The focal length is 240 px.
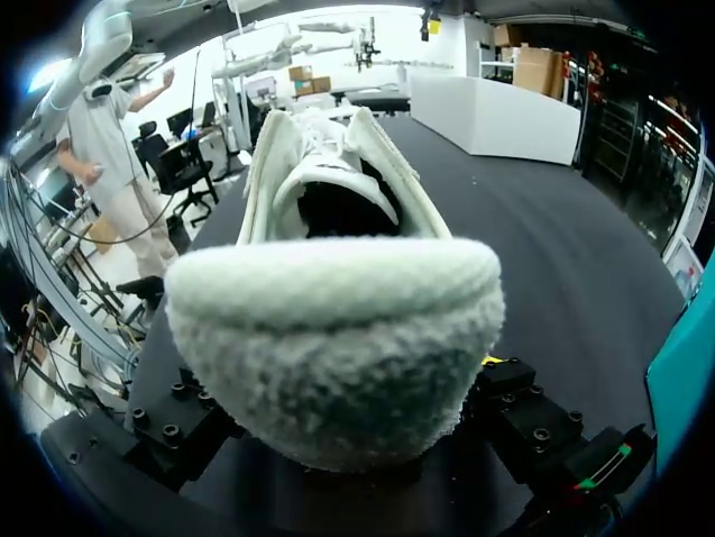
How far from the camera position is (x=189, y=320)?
3.7cm

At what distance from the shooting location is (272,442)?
0.165 feet

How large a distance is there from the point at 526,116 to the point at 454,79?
0.490 feet

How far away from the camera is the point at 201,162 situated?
1451mm

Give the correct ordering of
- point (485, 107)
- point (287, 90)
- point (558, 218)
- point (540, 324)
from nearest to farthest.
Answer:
point (540, 324)
point (558, 218)
point (485, 107)
point (287, 90)

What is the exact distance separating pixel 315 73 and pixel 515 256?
4.296 meters

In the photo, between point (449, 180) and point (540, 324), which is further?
point (449, 180)

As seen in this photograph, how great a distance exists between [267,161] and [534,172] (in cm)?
42.5

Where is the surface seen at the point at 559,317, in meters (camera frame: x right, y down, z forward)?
(0.145, 0.036, 0.123)

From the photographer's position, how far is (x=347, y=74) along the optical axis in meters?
2.939

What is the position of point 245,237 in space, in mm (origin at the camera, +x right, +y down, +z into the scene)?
(-41, -11, 79)

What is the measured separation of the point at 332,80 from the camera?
3009 millimetres

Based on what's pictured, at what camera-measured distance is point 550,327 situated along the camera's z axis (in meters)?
0.120

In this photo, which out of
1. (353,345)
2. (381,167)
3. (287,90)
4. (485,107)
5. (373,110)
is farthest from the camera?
(287,90)

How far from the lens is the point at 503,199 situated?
0.235 meters

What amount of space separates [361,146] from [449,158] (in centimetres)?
29.7

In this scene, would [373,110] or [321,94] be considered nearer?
[373,110]

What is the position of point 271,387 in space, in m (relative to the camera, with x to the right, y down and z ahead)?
(-0.017, 0.023, 0.040)

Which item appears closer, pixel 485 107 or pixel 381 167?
pixel 381 167

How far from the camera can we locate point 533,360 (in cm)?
10.7

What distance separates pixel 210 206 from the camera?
1800 mm

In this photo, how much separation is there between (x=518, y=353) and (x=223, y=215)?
325mm

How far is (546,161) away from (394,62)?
3.802 m
